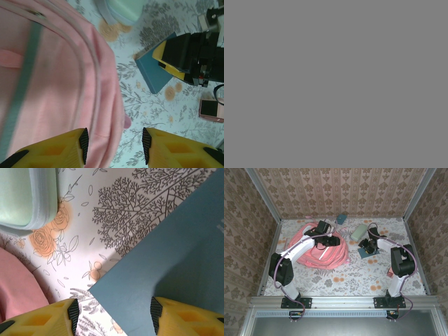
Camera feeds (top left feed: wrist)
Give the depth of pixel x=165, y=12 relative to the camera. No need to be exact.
14 inches
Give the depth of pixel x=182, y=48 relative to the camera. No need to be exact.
8 inches
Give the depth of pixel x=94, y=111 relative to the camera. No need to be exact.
6 inches
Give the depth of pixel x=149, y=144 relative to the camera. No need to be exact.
3 inches
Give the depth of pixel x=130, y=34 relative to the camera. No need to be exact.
11 inches
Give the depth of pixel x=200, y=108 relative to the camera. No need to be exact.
16 inches
